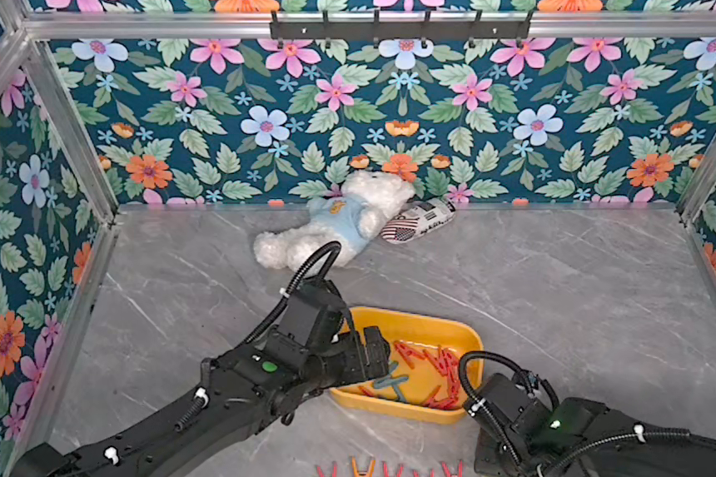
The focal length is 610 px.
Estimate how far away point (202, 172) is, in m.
1.20
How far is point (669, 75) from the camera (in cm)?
103.6
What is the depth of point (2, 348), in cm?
94.5
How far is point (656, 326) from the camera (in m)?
1.05
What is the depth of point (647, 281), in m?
1.11
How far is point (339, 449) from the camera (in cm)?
91.7
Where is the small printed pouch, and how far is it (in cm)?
(415, 220), 116.2 cm
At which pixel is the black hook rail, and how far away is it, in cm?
(376, 30), 93.9 cm
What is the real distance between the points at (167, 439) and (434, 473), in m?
0.49
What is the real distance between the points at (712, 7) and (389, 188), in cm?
58.7
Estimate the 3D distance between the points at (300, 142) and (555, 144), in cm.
48.3
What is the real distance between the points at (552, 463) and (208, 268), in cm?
73.4
